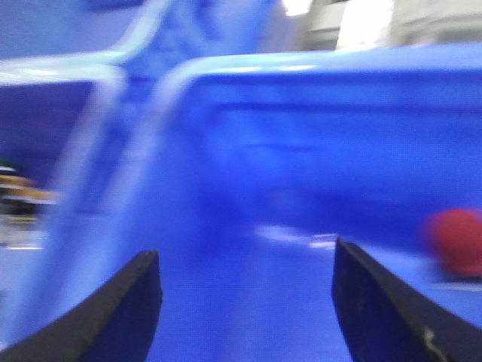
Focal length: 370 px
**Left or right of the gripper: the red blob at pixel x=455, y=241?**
Right.

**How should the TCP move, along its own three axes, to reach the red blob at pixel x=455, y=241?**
11.3 cm right / 3.3 cm down / 7.2 cm forward.

